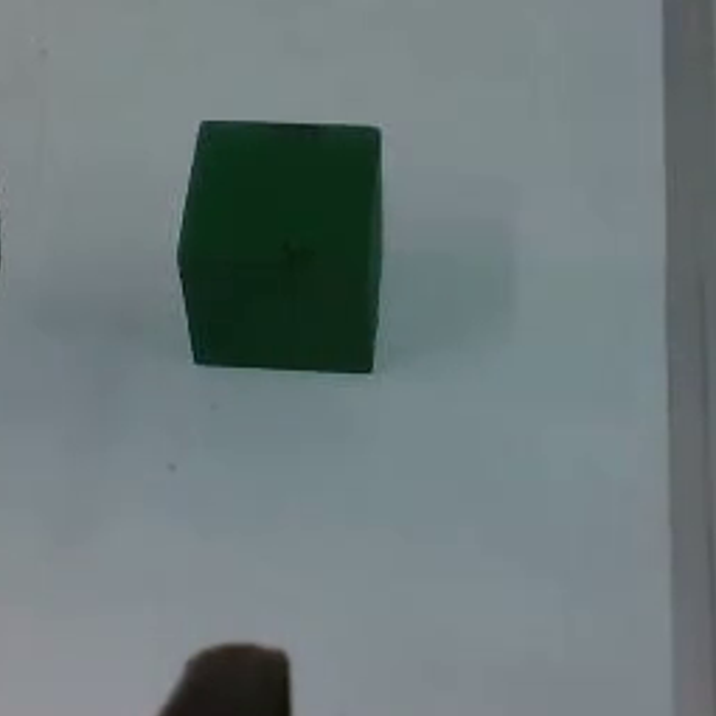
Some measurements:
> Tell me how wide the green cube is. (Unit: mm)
50
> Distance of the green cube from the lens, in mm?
434
